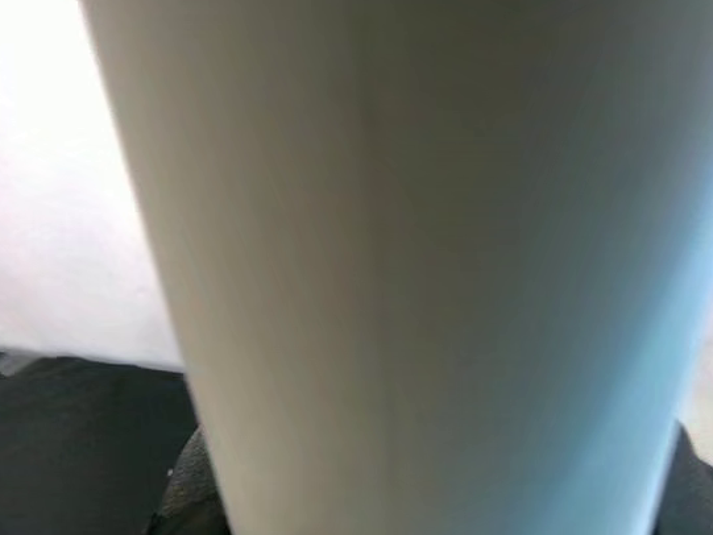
The surface at (x=96, y=326) sits 62.5 cm from the camera.
From the lens, the surface at (x=473, y=372) is about 5.2 cm away.
The depth of the surface at (x=177, y=1) is 5.5 cm.
The distance from the camera to the surface at (x=504, y=1) comes out to 3.9 cm.
The estimated depth of the surface at (x=374, y=286) from the camera is 4.7 cm.
The z-distance from the camera to the surface at (x=584, y=481) is 5.9 cm.
Measured from the camera, the surface at (x=461, y=302) is 4.8 cm away.
